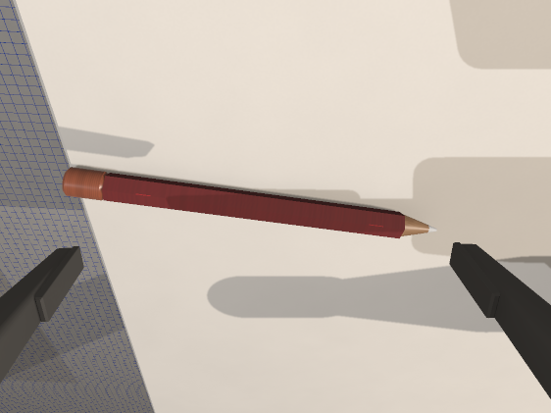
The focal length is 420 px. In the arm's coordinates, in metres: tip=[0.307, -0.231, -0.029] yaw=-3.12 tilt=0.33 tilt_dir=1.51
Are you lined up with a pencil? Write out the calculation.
Pencil: pixel (238, 203)
Where the gripper would land: (268, 156)
Gap right in the picture ≈ -0.010 m
Gap up in the picture ≈ -0.015 m
Picture right, in the arm's axes = (cos(yaw), sin(yaw)) = (cos(-3.12), sin(-3.12)) = (-1.000, -0.022)
Picture up, in the arm's axes = (-sin(yaw), cos(yaw)) = (0.022, -1.000)
Move = gap right · picture right + gap up · picture up = -0.010 · (-1.000, -0.022) + (-0.015) · (0.022, -1.000) = (0.010, 0.015) m
Goal = tip + move = (0.307, -0.231) + (0.010, 0.015) = (0.317, -0.216) m
Distance to move = √(0.010² + 0.015²) = 0.018 m
Lined up (within 0.02 m)? 0.018 < 0.02, so yes
